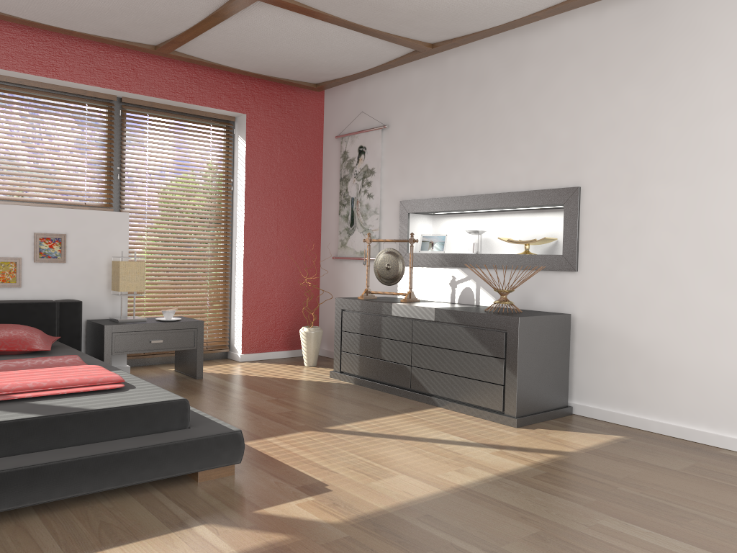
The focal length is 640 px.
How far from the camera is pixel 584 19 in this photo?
383 cm

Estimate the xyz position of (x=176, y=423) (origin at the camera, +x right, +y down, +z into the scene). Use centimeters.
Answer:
(-78, 60, 260)

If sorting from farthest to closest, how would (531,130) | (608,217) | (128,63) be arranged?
(128,63) > (531,130) > (608,217)

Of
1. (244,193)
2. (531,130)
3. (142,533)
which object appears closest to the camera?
(142,533)

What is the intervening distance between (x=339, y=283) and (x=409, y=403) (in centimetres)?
192

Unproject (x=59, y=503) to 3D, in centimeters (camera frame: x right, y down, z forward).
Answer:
(-110, 81, 228)

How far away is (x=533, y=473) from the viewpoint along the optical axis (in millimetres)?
2745

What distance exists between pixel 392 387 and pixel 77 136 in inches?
116

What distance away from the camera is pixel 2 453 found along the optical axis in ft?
7.22

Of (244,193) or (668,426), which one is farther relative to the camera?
(244,193)

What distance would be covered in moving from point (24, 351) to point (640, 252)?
3.49 meters

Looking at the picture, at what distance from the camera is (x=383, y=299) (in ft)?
15.7

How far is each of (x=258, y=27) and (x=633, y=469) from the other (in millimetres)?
3303

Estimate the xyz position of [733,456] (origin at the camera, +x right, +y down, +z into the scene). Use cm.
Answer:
(175, 86, 306)

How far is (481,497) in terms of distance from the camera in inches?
96.2

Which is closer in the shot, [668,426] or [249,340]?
[668,426]

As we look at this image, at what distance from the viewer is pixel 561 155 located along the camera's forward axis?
12.9ft

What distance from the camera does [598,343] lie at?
12.3ft

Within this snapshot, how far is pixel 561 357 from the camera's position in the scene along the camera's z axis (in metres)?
3.77

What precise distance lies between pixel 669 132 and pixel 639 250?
647 millimetres

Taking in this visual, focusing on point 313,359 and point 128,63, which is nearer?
point 128,63

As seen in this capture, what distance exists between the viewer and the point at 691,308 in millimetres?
3338

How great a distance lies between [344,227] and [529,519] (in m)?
3.69
